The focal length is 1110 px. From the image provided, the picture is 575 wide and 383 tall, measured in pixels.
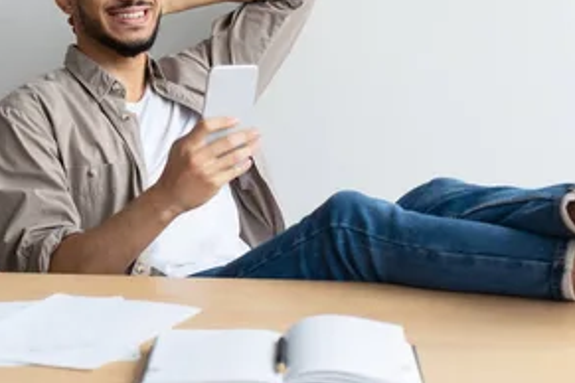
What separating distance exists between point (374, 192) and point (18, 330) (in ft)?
4.32

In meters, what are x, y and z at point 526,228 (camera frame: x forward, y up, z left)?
(1.45, -0.05, -0.30)

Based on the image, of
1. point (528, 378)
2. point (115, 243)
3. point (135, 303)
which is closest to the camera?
point (528, 378)

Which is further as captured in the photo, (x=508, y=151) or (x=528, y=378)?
(x=508, y=151)

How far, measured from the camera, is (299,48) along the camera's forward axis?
2347 millimetres

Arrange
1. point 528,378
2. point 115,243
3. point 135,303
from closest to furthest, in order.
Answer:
point 528,378 → point 135,303 → point 115,243

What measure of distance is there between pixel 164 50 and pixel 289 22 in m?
0.29

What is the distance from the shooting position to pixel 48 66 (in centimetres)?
234

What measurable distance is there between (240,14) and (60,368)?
1333mm

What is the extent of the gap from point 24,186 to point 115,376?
0.90 meters

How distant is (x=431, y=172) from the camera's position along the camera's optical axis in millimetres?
2389

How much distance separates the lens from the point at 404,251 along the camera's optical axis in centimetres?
142

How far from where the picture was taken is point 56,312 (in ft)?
4.12

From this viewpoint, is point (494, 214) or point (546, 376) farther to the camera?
point (494, 214)

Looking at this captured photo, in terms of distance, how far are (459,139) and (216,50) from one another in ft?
1.78

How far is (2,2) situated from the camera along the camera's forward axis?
2.32 meters

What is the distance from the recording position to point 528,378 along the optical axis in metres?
1.06

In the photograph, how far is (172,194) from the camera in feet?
5.50

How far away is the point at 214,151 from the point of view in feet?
5.39

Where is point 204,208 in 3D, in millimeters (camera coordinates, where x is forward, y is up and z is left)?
(2075, -31, 155)

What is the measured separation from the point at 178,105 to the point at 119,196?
0.87ft

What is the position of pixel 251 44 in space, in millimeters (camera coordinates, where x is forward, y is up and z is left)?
(2271, 301, 73)

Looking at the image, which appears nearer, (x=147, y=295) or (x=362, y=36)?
(x=147, y=295)
